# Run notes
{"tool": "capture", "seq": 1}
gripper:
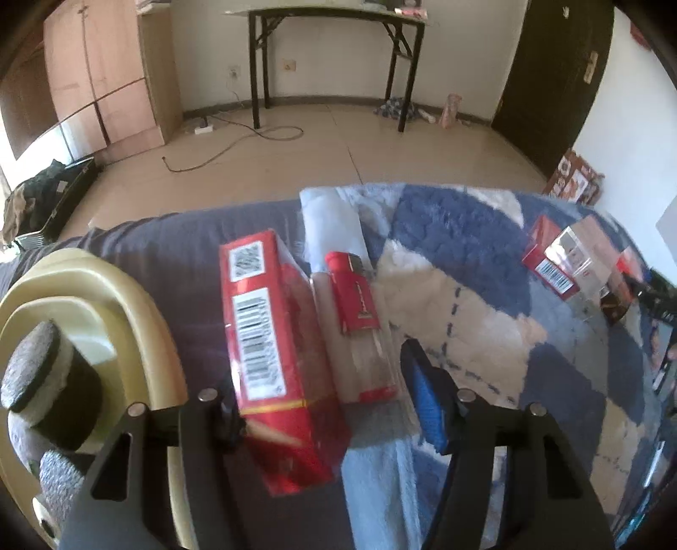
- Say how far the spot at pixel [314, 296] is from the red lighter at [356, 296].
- 20 millimetres
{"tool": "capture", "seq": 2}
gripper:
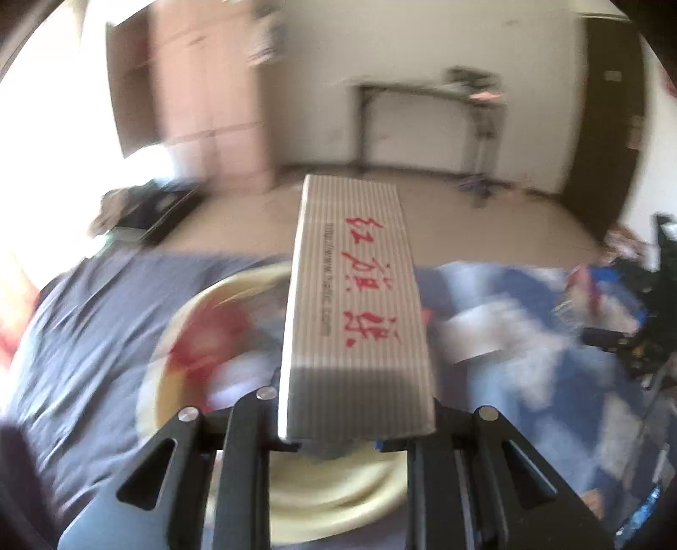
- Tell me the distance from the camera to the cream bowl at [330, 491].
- 152 millimetres
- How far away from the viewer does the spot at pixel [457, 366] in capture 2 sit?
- 237 millimetres
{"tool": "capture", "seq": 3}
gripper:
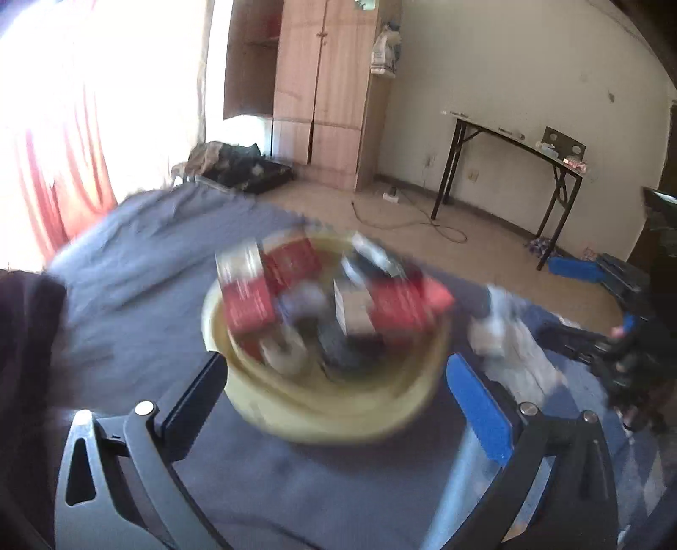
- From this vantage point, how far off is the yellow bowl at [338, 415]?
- 202 millimetres
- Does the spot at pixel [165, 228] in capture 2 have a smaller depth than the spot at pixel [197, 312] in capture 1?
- No
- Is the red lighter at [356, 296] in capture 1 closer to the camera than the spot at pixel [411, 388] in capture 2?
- No
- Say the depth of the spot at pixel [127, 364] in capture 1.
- 89 millimetres
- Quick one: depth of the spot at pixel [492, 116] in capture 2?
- 1301 millimetres
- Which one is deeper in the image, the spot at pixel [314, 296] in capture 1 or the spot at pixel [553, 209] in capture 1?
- The spot at pixel [553, 209] in capture 1
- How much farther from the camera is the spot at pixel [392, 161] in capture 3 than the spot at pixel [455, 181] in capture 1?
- 747 millimetres
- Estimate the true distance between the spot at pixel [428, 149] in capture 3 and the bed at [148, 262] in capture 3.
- 1916 millimetres
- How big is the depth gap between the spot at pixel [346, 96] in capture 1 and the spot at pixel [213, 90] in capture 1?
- 253 millimetres
